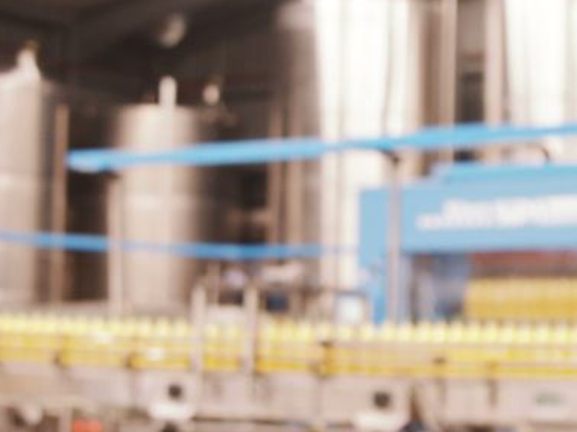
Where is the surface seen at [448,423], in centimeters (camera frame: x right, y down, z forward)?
(69, 90, 617)

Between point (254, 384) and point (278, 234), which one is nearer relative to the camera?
point (254, 384)

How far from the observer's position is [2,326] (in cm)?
761

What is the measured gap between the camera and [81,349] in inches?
279

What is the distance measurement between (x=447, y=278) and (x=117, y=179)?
205cm

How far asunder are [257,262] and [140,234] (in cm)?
128

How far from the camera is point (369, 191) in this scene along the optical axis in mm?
9574

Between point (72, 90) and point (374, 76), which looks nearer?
point (374, 76)

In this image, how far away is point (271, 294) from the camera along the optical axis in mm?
13379

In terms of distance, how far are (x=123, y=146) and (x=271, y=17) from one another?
3338mm

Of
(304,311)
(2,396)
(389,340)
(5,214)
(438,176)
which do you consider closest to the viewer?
(389,340)

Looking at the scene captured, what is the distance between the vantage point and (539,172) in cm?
817

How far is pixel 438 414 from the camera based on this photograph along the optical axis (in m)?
5.98

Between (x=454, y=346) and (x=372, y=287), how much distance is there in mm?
3230

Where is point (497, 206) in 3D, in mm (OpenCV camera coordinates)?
(1214, -55, 8274)

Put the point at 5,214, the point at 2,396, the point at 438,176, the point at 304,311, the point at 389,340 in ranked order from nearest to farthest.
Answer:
the point at 389,340
the point at 2,396
the point at 438,176
the point at 304,311
the point at 5,214

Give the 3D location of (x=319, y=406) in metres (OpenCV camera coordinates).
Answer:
(0.14, 0.84, 6.31)

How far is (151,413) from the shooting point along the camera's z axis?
21.6 feet

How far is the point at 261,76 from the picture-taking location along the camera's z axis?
1766 cm

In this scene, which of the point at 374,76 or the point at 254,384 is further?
the point at 374,76

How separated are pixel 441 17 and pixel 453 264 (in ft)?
17.3

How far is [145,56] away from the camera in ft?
61.4

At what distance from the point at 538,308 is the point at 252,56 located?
33.6 ft
